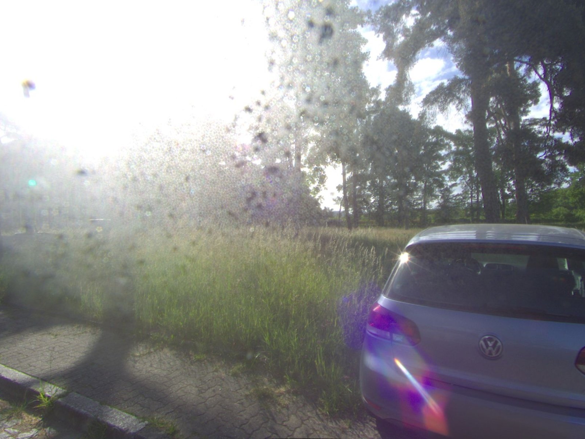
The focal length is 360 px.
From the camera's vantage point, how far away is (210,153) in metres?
21.2

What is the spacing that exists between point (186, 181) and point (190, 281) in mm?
28507

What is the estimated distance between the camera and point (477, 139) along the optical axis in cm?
1123

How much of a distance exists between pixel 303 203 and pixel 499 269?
70.4ft

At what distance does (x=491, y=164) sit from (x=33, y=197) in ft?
226

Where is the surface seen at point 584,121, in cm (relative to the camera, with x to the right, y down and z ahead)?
(530, -171, 638)

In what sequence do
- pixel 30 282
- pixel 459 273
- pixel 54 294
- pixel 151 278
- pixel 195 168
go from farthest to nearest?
pixel 195 168, pixel 30 282, pixel 54 294, pixel 151 278, pixel 459 273

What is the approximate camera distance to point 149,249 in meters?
6.55

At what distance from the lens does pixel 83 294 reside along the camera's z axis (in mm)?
5889

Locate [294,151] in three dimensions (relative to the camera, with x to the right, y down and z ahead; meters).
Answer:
(0.13, -4.12, 22.75)

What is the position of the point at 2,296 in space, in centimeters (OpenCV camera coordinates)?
(-534, 136, 676)

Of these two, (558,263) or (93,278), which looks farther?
(93,278)

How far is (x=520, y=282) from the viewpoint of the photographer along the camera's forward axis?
12.6 feet

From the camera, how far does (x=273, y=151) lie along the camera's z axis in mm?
19813

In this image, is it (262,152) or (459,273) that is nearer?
(459,273)

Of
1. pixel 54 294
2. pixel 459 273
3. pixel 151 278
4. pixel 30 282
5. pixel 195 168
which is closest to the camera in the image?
pixel 459 273

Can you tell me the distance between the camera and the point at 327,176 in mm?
22256

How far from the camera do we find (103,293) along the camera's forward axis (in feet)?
19.5

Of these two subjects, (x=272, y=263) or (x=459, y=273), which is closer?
(x=459, y=273)

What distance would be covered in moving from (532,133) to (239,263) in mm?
9267

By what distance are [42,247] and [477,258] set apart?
8.68 metres

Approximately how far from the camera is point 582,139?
7.18 metres

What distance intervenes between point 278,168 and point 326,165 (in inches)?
122
